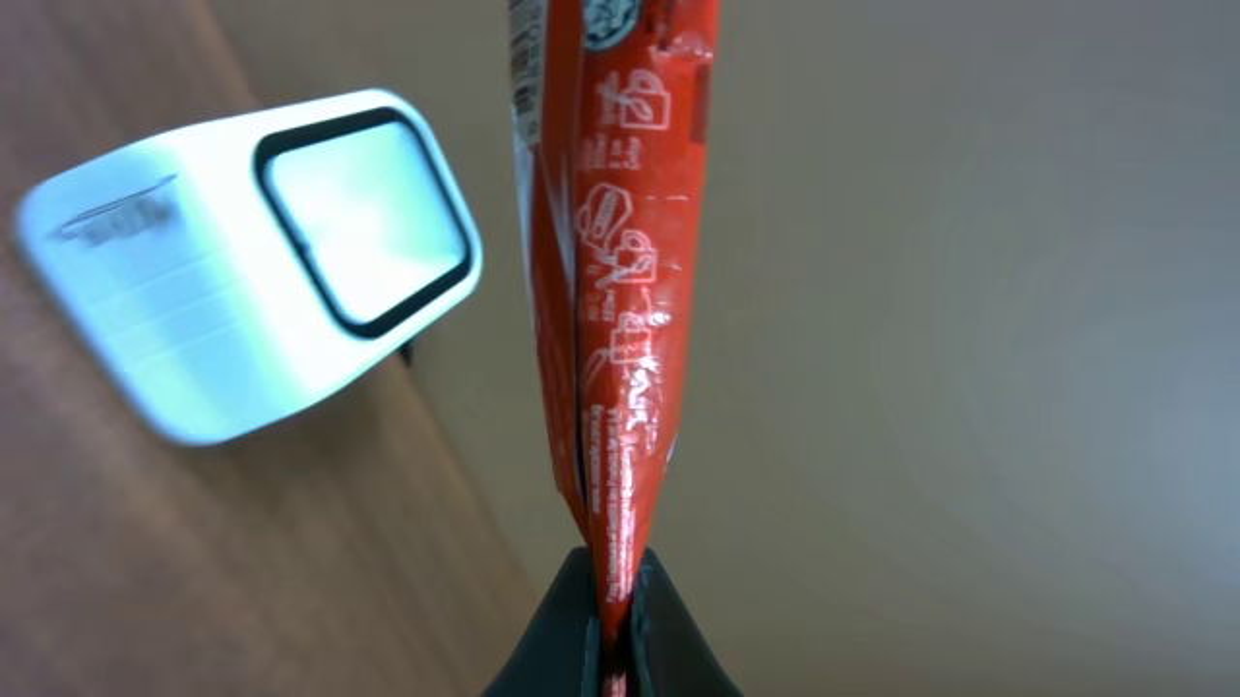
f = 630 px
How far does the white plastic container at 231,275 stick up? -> about 9.1 cm
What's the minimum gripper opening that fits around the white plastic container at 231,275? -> about 9.1 cm
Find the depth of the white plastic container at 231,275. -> about 18.8 cm
